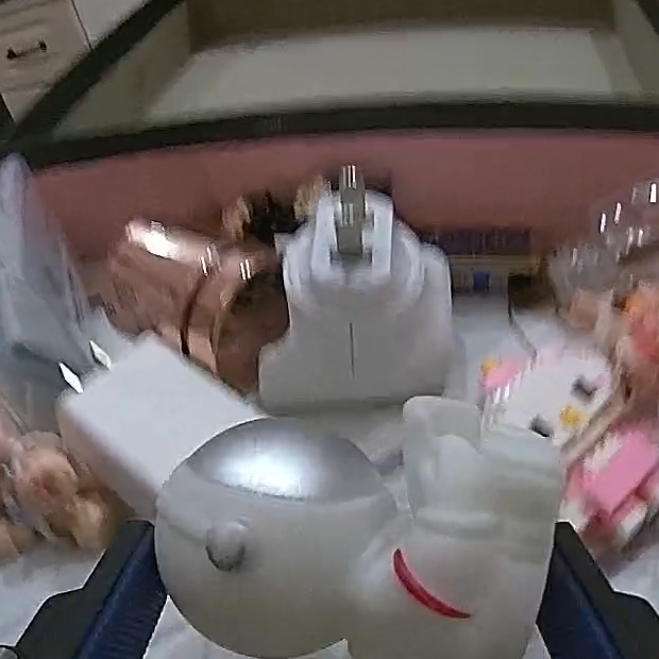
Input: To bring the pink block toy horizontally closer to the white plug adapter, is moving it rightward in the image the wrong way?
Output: yes
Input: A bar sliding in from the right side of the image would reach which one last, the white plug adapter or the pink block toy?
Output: the white plug adapter
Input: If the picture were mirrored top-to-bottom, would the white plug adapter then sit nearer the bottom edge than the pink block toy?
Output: yes
